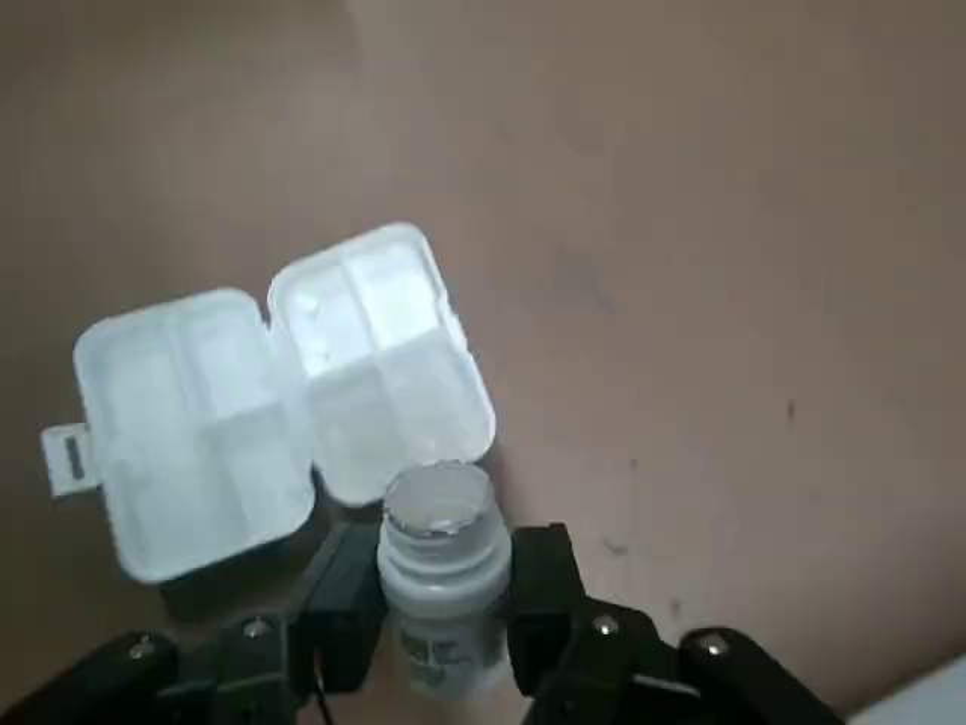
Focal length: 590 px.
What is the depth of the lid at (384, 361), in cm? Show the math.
Actual span: about 7.1 cm
Edges: (307, 393), (462, 331)
Span in the image = sqrt((462 - 307)^2 + (393 - 331)^2) = 167 px
Distance = focal length * actual span / span in the image = 590 * 7.1 / 167 = 25.1 cm
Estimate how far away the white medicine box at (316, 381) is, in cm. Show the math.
Actual span: about 16.3 cm
Edges: (52, 482), (460, 327)
Span in the image = sqrt((460 - 52)^2 + (482 - 327)^2) = 436 px
Distance = focal length * actual span / span in the image = 590 * 16.3 / 436 = 22.1 cm
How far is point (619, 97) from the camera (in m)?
0.303
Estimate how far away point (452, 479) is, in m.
0.131
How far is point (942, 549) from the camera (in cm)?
25.4
